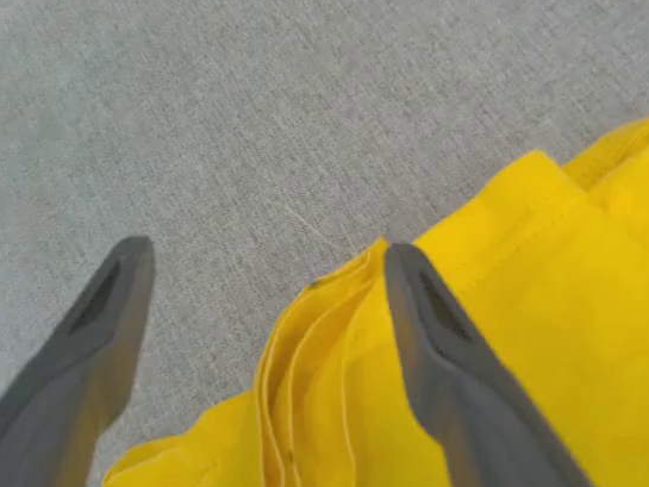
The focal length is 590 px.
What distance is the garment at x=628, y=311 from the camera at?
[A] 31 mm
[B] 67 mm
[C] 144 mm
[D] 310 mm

C

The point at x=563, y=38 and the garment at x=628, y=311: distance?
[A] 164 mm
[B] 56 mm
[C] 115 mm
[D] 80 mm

D

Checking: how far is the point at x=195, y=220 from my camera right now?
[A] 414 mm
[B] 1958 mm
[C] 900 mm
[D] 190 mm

D

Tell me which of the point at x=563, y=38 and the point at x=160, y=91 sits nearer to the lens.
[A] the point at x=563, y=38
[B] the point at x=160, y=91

A

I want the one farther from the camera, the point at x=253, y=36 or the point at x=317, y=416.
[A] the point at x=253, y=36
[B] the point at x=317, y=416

A

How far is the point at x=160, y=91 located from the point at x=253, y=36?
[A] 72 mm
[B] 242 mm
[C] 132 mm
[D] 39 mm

D

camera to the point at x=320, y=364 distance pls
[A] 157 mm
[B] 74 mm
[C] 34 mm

A

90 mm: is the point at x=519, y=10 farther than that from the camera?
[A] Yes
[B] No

A

